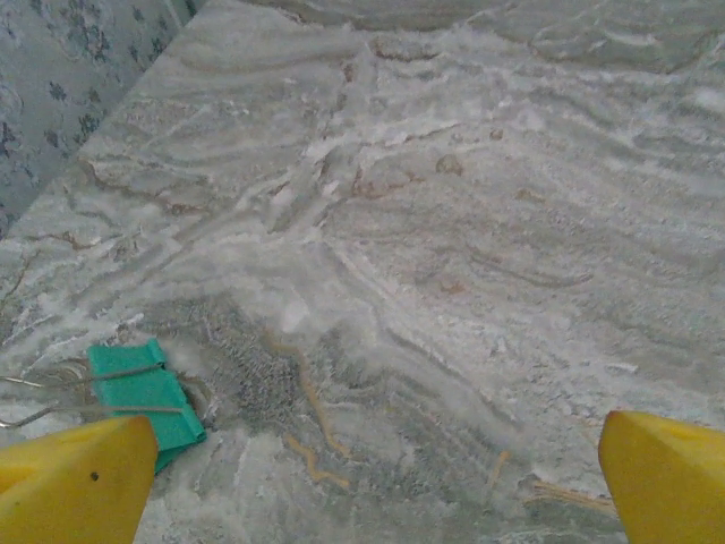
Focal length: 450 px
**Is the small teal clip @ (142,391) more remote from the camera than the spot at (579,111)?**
no

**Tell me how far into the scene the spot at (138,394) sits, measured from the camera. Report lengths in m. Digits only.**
0.157

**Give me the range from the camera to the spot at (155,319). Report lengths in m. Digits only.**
0.193

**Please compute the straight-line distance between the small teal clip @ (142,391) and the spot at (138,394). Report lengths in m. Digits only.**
0.002

